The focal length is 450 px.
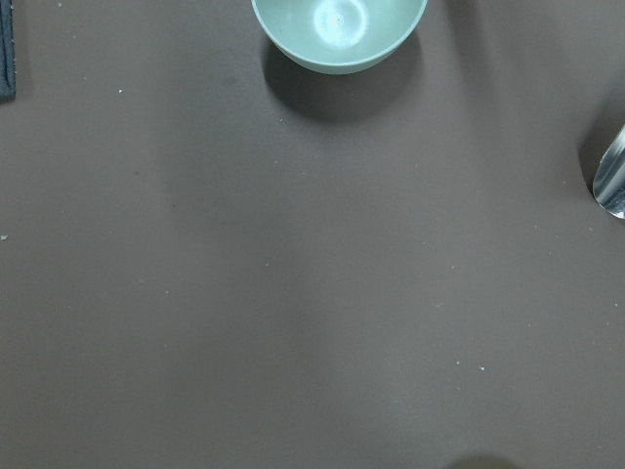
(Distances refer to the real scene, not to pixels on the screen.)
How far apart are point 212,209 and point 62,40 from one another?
209mm

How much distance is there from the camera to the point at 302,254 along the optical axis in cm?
37.5

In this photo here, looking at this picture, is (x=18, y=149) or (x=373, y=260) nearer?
(x=373, y=260)

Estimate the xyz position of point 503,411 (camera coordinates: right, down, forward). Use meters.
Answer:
(0.150, 0.141, 0.356)

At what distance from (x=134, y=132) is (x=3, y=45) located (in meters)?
0.142

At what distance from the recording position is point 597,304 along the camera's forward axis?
0.360m

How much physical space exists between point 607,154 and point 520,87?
0.289 feet

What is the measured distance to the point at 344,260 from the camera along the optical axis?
373 mm

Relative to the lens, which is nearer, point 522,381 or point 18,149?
point 522,381

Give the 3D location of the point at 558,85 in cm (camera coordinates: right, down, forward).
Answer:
(20.5, -12.4, 37.8)

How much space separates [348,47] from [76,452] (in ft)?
1.331

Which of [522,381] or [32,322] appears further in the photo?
[32,322]

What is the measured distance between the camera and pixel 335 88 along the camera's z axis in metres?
0.388

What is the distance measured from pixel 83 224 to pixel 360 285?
242mm

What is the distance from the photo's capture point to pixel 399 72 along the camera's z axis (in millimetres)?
386

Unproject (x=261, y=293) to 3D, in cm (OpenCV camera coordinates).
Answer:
(-4.3, 5.0, 37.3)

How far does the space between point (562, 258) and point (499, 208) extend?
64mm

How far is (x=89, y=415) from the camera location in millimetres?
372

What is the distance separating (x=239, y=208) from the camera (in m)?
0.382

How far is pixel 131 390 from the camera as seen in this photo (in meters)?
0.372

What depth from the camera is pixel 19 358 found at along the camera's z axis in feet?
1.246
